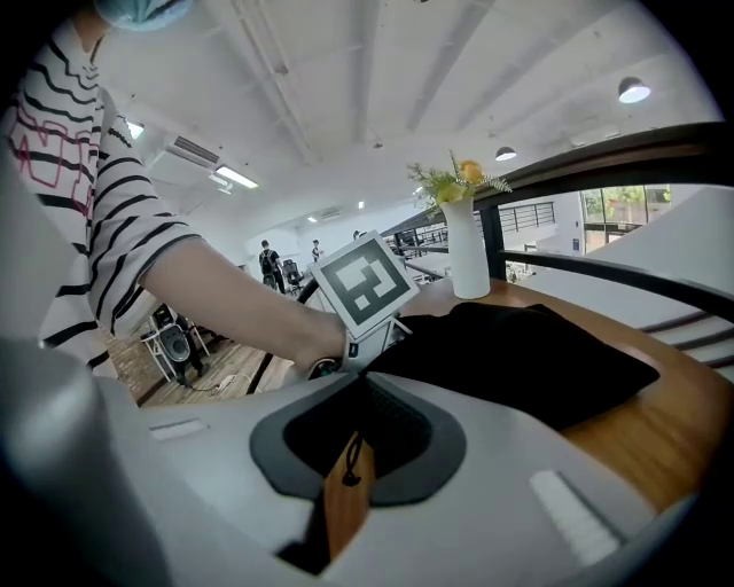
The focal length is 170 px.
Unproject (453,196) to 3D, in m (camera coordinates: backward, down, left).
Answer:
(-0.345, -0.211, -0.205)

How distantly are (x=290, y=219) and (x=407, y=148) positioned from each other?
3648mm

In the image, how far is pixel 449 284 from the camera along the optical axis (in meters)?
0.531

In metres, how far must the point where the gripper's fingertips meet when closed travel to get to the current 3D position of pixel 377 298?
0.055

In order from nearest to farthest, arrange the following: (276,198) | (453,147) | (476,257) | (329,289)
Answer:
1. (329,289)
2. (476,257)
3. (453,147)
4. (276,198)

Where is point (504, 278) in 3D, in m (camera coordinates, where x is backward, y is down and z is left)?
(-0.553, -0.041, -0.530)

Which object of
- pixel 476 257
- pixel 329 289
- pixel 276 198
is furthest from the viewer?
pixel 276 198

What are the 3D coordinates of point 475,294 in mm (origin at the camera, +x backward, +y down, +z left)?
(-376, 13, -268)

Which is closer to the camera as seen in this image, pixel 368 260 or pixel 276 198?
pixel 368 260

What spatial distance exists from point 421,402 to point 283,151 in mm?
5063

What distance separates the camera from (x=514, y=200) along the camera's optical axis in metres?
0.385

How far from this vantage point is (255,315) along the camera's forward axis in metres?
0.143

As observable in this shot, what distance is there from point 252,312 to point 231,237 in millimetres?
5760

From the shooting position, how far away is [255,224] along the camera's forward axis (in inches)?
178.49

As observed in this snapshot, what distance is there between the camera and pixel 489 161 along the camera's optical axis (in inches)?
136.05

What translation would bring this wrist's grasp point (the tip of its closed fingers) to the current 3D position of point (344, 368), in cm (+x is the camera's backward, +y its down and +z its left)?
(-1.7, 0.7, 0.8)

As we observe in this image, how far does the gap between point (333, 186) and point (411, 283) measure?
4867mm

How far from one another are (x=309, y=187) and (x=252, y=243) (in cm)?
250.8

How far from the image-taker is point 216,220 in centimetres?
366.9

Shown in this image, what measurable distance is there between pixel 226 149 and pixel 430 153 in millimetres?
4735

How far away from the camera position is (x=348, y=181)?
4053 mm

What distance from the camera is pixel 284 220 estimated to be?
457.3cm

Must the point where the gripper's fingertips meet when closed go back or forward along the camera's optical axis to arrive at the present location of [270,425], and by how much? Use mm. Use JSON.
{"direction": "back", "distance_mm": 59}

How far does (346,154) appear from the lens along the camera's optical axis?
366.0 centimetres

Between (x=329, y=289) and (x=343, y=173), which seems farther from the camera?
(x=343, y=173)

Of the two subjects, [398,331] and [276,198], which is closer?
[398,331]

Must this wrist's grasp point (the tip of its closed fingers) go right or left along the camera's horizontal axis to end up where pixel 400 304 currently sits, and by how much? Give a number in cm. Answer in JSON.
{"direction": "right", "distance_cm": 3.6}
